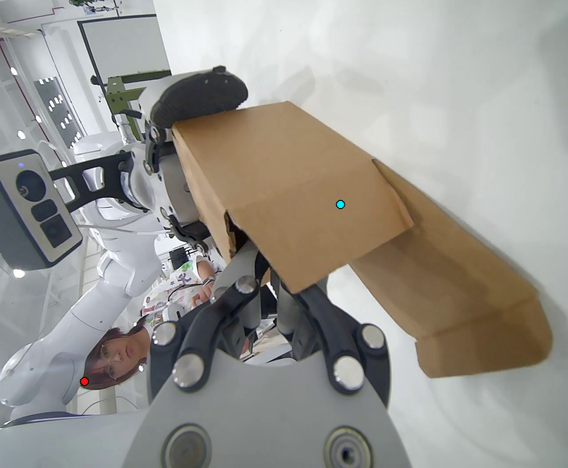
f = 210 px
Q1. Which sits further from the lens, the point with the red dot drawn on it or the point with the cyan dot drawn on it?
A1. The point with the red dot drawn on it.

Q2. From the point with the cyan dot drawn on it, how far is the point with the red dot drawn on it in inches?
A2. 39.8 in.

